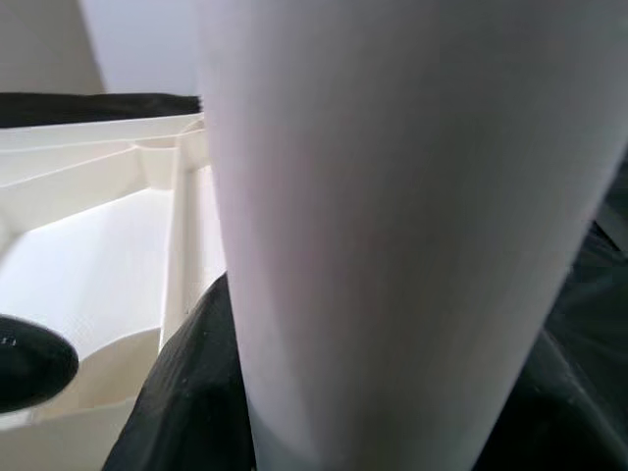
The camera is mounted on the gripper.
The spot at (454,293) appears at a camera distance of 5cm.
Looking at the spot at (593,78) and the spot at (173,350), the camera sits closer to the spot at (593,78).
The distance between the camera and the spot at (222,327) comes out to 6cm.
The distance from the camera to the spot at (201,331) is 6cm.
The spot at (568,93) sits 4cm from the camera.
